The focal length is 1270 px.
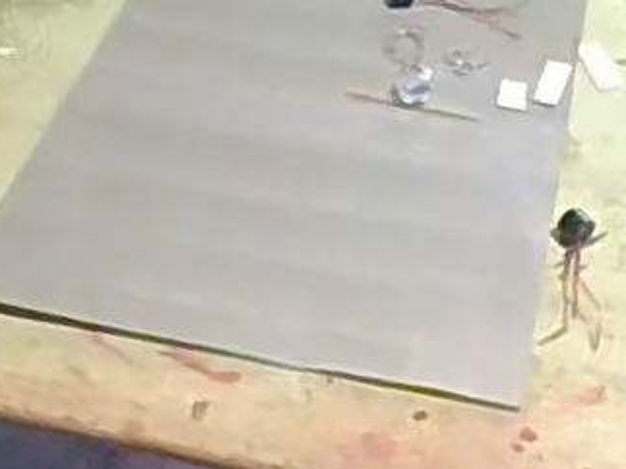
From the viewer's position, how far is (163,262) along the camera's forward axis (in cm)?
48.1

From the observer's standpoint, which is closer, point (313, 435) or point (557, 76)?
point (313, 435)

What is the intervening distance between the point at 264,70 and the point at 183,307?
12.8cm

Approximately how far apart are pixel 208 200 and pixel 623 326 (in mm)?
166

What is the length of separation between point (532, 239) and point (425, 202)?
0.045 m

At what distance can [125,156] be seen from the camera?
510 millimetres

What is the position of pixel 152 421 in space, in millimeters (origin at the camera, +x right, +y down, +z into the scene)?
(-53, 62, 433)

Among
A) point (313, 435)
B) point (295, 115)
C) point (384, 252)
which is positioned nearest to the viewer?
point (313, 435)

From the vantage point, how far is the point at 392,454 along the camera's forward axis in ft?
1.396

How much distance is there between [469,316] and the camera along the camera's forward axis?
0.461m

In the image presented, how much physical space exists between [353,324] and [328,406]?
3.7 cm

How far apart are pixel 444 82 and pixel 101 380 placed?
0.200 m

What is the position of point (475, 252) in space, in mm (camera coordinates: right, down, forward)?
(62, 7, 481)

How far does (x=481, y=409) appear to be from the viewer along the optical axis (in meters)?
0.434

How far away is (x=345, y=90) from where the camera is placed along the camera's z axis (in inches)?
21.33

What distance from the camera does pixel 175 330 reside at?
18.27 inches

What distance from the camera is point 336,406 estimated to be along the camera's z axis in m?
0.439

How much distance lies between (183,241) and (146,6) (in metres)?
0.141

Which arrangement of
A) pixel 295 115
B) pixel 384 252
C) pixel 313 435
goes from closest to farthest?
1. pixel 313 435
2. pixel 384 252
3. pixel 295 115

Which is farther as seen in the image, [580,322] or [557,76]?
[557,76]

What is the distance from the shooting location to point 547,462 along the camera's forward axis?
0.419m

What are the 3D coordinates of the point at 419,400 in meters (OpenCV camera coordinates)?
(0.037, 0.057, 0.439)

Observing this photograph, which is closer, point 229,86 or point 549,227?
point 549,227
